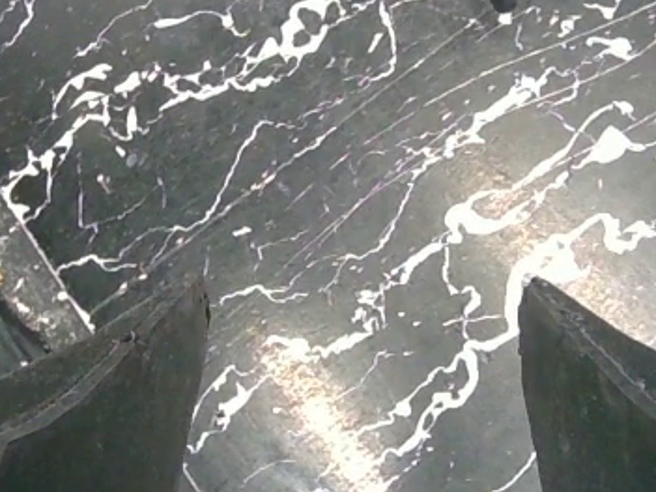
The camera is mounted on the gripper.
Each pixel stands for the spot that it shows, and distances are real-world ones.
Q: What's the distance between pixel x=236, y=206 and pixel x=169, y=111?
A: about 6 cm
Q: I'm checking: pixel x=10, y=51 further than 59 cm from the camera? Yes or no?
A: no
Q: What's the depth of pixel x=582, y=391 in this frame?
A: about 10 cm
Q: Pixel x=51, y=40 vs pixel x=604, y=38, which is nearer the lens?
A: pixel x=604, y=38
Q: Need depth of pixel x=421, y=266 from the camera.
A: about 35 cm
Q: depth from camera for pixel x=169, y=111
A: about 38 cm
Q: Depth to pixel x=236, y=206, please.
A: about 37 cm
